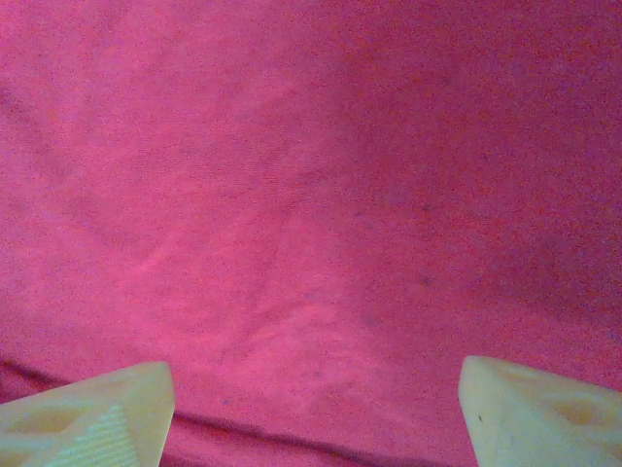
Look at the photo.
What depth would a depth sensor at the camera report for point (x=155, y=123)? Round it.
0.14 m

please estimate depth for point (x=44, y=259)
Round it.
0.19 m

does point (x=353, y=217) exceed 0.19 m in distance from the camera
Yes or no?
No

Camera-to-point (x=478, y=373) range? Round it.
0.08 m

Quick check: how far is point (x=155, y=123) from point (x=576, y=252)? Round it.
0.14 m

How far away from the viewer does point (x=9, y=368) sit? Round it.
0.24 m

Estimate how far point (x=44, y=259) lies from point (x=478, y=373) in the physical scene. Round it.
0.20 m

